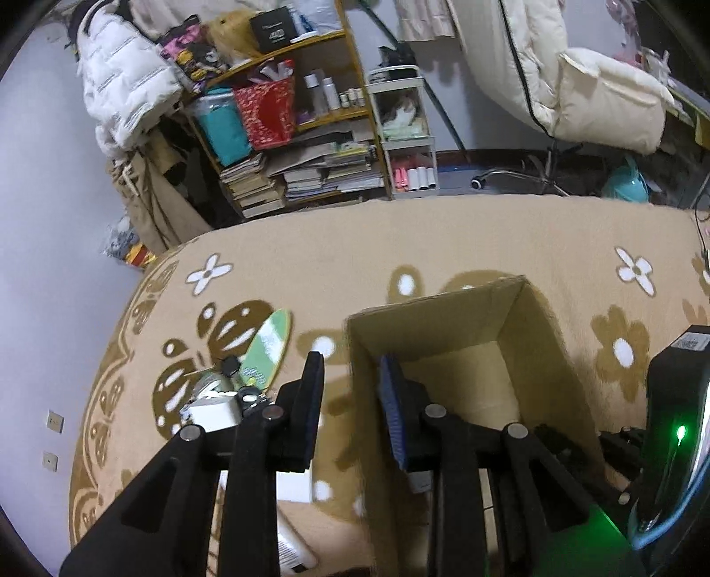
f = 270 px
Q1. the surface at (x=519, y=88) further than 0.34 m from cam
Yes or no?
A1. Yes

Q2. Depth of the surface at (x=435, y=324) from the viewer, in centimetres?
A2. Approx. 22 cm

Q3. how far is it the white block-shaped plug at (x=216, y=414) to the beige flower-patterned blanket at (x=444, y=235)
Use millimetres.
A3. Approx. 368 mm

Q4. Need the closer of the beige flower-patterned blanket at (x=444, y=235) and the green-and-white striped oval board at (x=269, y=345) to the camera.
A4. The green-and-white striped oval board

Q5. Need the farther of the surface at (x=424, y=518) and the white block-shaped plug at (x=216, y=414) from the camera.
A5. The white block-shaped plug at (x=216, y=414)

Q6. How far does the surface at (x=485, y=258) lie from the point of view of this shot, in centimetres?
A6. Approx. 33 cm

